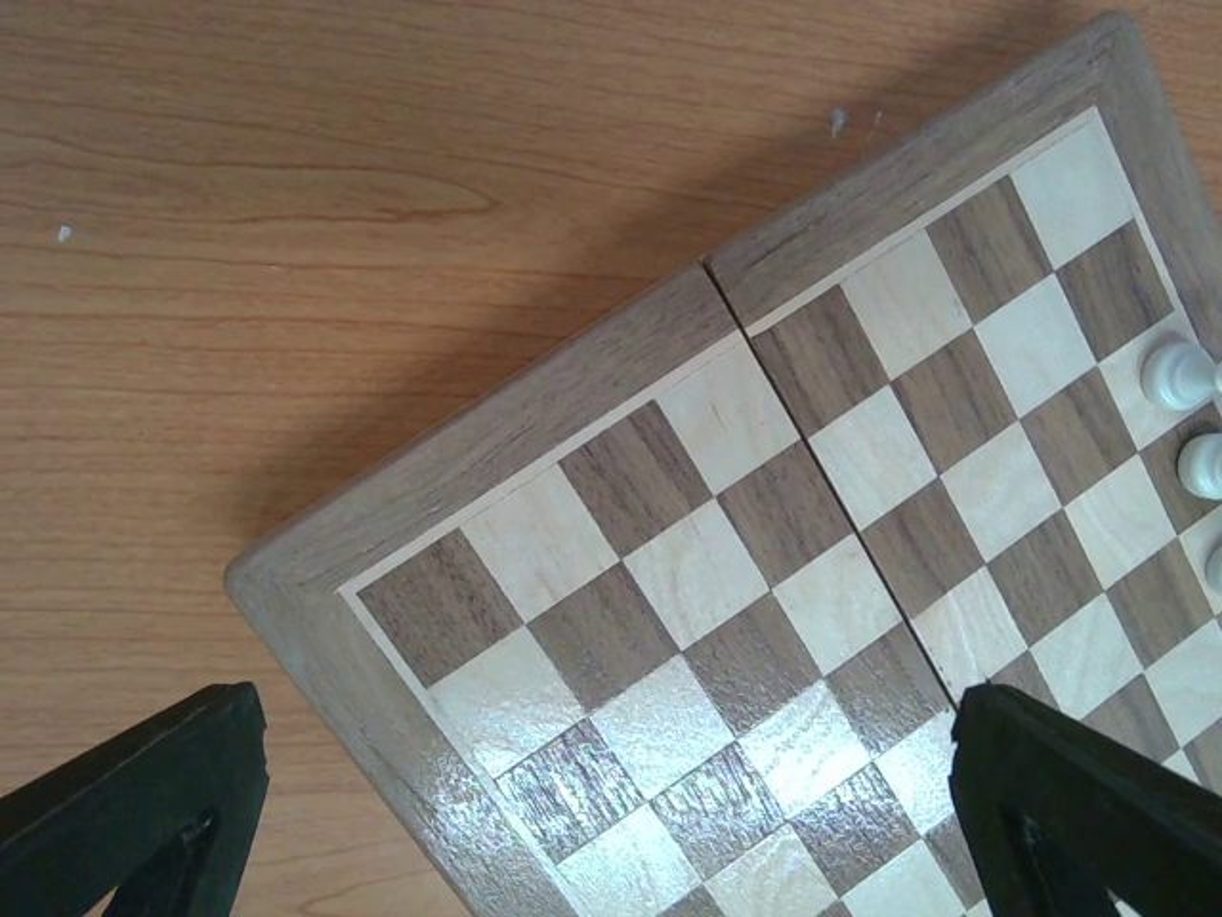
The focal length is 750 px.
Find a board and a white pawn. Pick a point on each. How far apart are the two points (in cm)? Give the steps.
Board: pixel (646, 635), depth ≈ 19.8 cm
White pawn: pixel (1180, 381), depth ≈ 21.3 cm
Difference in the image plane ≈ 17.0 cm
Depth difference = 21.3 - 19.8 = 1.5 cm
Straight-line distance = sqrt(difference in the image plane^2 + depth difference^2) = sqrt(17.0^2 + 1.5^2) = 17.1 cm
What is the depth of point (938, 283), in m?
0.203
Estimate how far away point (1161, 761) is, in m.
0.232
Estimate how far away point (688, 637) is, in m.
0.200
